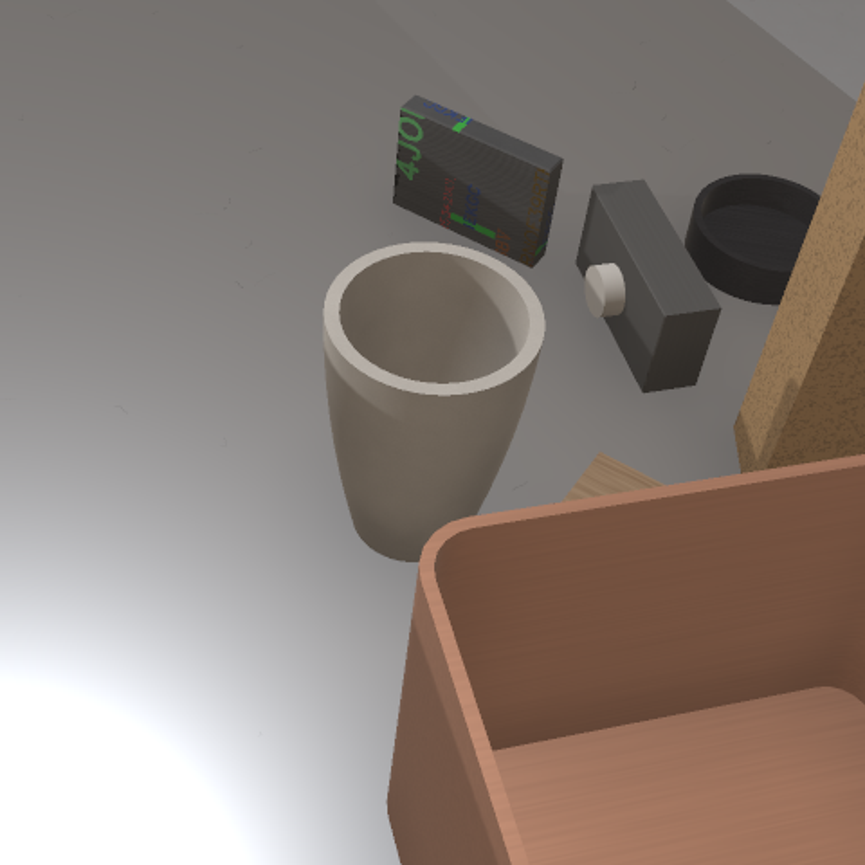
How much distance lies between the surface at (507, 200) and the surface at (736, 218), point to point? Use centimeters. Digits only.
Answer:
11.6
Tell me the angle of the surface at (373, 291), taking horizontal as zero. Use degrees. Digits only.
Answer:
88
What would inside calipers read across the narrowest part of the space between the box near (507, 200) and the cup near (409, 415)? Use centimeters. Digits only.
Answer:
11.8
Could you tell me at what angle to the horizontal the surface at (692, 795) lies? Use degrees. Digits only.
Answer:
0
